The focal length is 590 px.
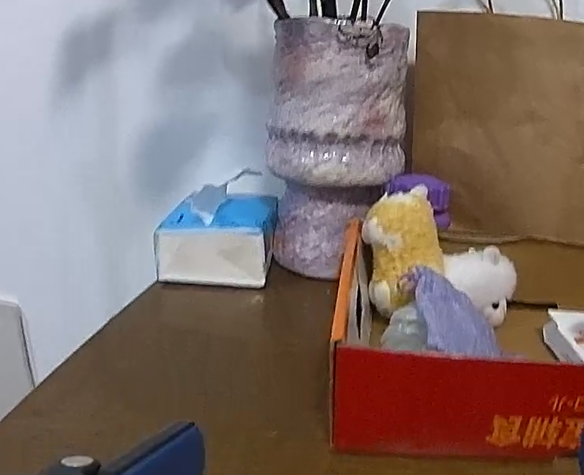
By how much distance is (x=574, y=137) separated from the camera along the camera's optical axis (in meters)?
0.482

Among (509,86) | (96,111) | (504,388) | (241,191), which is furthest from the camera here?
(96,111)

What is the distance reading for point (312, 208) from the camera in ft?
1.758

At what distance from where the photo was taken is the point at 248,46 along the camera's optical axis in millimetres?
623

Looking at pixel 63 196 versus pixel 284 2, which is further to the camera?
pixel 63 196

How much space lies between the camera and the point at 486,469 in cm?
29.3

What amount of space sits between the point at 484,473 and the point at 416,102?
0.363m

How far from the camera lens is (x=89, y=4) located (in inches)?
26.00

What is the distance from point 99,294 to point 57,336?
121 millimetres

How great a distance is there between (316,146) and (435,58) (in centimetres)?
14.4

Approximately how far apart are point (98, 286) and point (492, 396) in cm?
61.7

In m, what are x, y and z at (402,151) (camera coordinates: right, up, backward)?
(0.105, 0.084, -0.558)

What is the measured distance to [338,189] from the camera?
52.2 centimetres

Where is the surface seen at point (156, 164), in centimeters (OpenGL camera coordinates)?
(-16.5, 8.8, -69.7)

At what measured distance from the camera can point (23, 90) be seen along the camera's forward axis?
0.722 metres

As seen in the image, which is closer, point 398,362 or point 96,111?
point 398,362

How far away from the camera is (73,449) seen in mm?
311

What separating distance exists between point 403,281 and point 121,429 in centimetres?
20.8

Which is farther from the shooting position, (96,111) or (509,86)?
(96,111)

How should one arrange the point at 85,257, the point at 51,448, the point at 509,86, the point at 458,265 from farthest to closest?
the point at 85,257 → the point at 509,86 → the point at 458,265 → the point at 51,448

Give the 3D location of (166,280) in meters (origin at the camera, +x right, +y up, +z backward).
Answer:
(-0.117, -0.038, -0.537)

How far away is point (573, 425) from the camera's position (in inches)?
11.15

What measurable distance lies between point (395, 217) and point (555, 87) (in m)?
0.199
